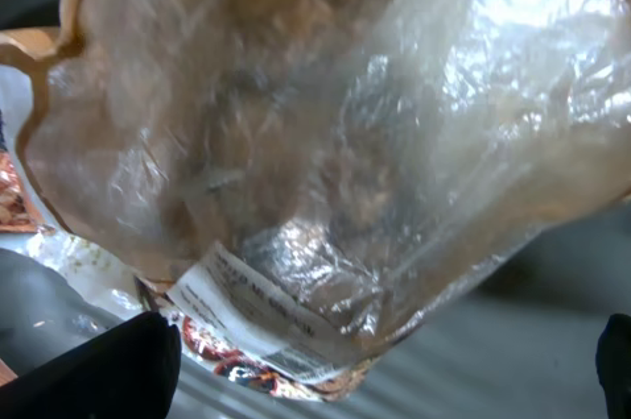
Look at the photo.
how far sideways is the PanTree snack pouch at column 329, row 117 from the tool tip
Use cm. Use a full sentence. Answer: The left/right displacement of the PanTree snack pouch at column 329, row 117 relative to the tool tip is 0.8 cm left.
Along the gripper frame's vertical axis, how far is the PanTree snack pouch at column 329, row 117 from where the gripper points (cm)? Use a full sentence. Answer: The TCP, moving up or down in the tool frame to center on the PanTree snack pouch at column 329, row 117, needs to go 4.6 cm up.
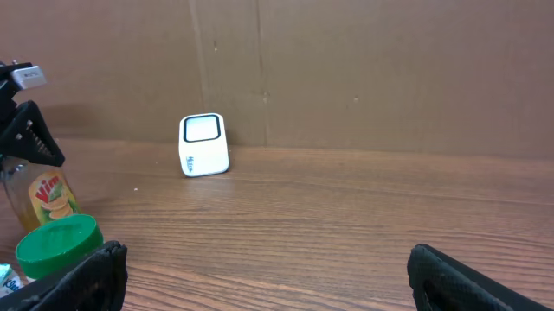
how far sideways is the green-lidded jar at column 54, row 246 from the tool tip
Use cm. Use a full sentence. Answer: The left/right displacement of the green-lidded jar at column 54, row 246 relative to the tool tip is 20.5 cm left.
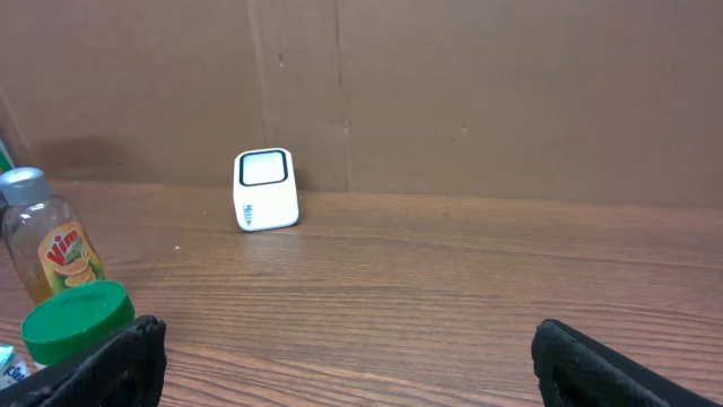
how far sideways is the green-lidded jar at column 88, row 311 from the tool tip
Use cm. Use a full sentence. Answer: The left/right displacement of the green-lidded jar at column 88, row 311 relative to the tool tip is 20.0 cm left.
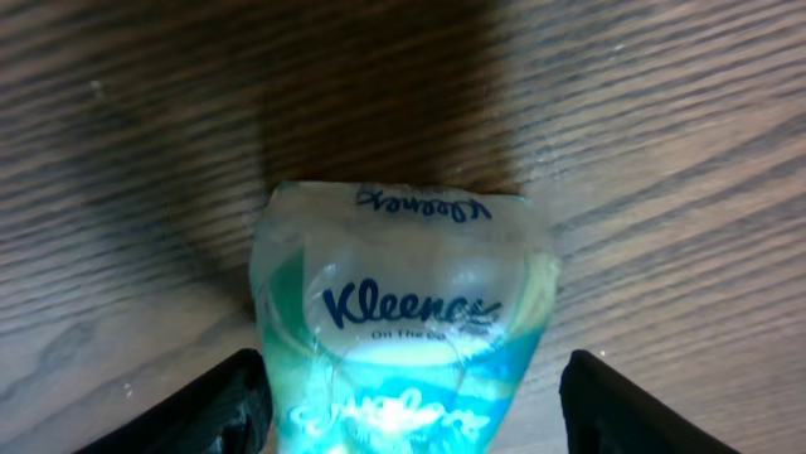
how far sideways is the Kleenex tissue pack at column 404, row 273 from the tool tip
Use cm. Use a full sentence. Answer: The left/right displacement of the Kleenex tissue pack relative to the tool tip is 0.1 cm right.
